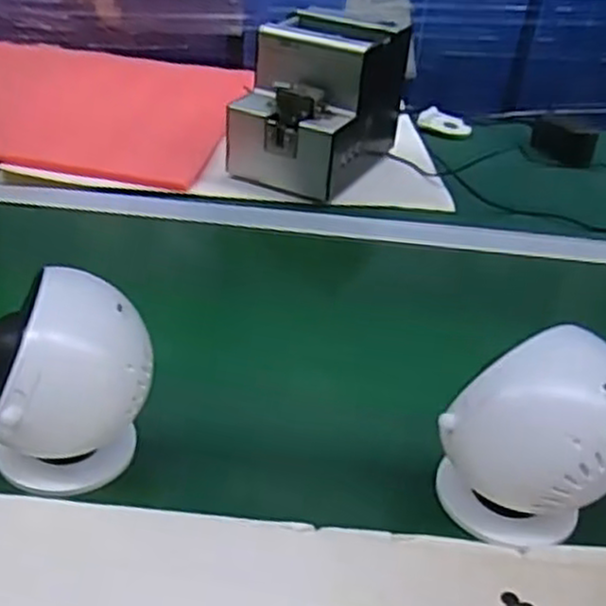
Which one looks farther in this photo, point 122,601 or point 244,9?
point 244,9

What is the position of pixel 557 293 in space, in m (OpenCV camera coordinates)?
(0.389, -0.013, 1.167)

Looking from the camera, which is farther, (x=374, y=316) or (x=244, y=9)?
(x=374, y=316)

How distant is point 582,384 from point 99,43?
3.132 ft

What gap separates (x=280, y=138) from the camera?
30.61 inches

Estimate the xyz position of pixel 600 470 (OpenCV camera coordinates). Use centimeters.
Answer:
(15.4, 8.7, 38.9)

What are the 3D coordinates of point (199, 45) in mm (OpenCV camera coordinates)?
(-154, -376, 1126)

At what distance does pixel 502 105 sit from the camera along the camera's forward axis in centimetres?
116.3

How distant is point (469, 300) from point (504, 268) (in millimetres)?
73

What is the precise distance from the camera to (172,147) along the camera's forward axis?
0.89 meters

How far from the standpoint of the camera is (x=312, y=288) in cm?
128.2

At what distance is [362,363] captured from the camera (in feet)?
4.18

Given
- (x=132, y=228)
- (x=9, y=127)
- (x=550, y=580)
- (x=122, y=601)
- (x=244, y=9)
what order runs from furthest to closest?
(x=132, y=228), (x=244, y=9), (x=9, y=127), (x=550, y=580), (x=122, y=601)

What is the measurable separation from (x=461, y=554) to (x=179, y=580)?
16.2cm

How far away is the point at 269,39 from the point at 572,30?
1.770 feet

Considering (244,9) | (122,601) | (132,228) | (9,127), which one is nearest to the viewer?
(122,601)

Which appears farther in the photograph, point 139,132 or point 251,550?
point 139,132

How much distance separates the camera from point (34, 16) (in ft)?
3.61

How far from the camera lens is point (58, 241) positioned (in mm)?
1114

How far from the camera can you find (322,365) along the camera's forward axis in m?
1.29

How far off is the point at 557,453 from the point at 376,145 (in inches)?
21.77

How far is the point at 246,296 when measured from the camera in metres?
1.30

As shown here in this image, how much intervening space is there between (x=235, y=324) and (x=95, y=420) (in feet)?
2.96
